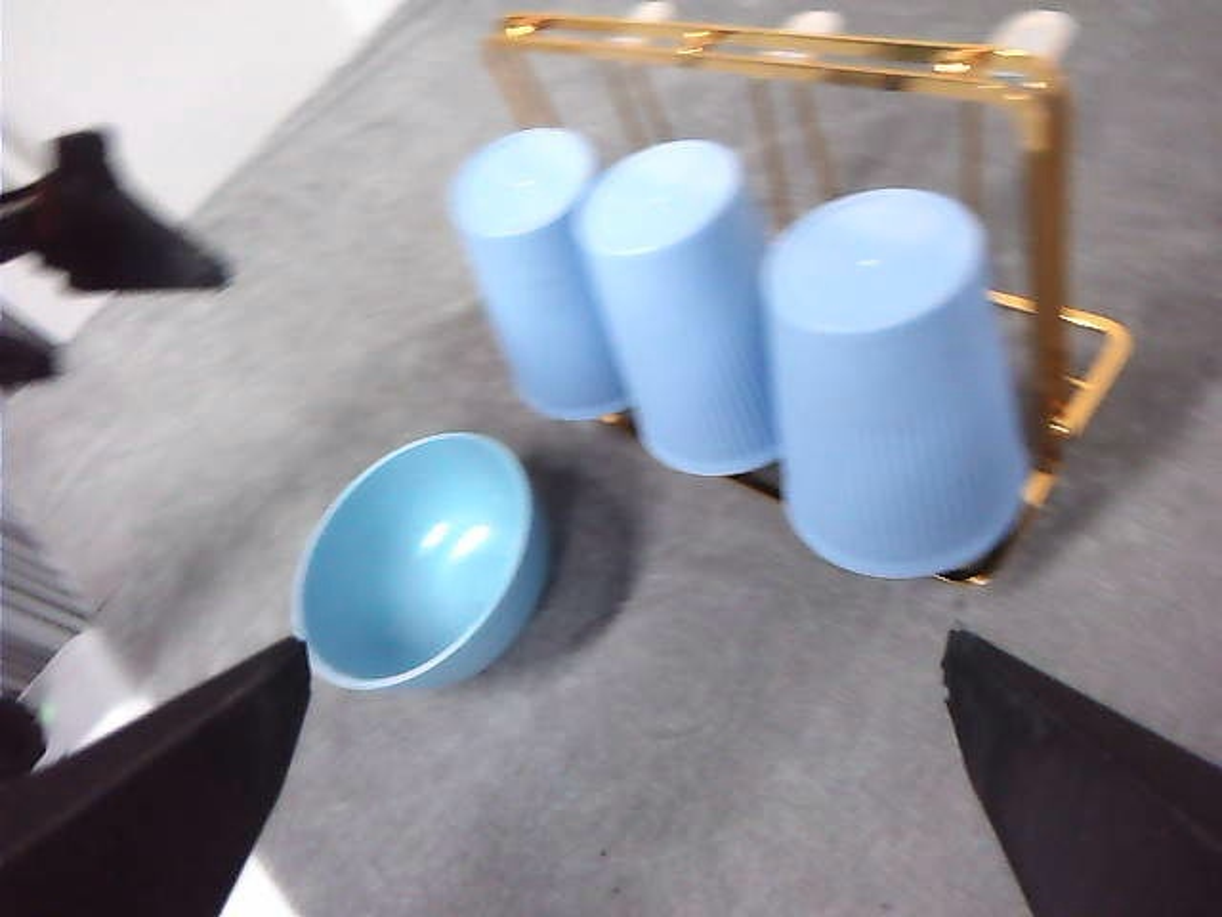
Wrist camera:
For the bowl located at (x=422, y=574), the width is 12cm.
For the cup located at (x=898, y=405), the width is 7cm.
The camera sees the bowl located at (x=422, y=574) at a depth of 42cm.
The longest visible dimension of the cup located at (x=898, y=405) is 12cm.
